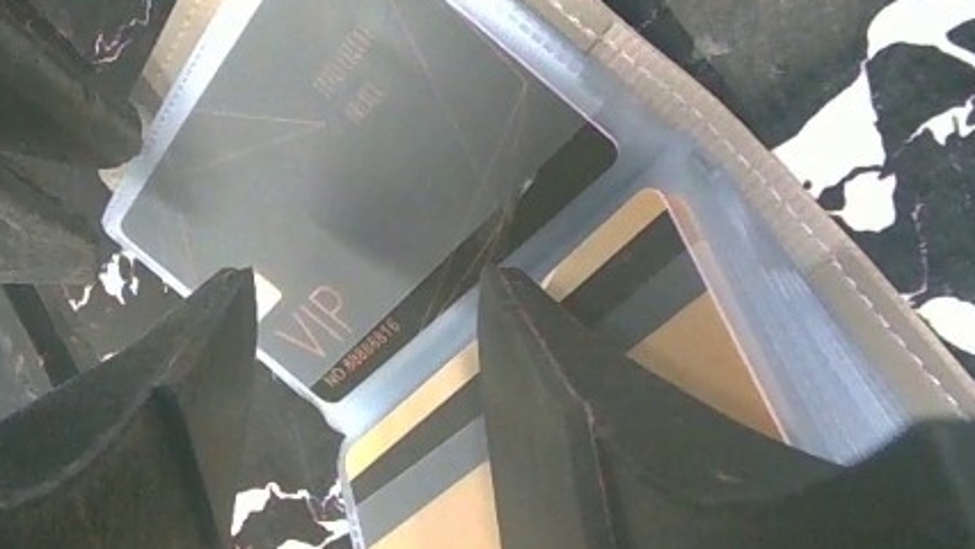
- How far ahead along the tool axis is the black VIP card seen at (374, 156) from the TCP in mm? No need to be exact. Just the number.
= 17
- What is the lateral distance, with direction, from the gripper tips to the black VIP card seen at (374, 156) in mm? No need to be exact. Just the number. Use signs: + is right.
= 7
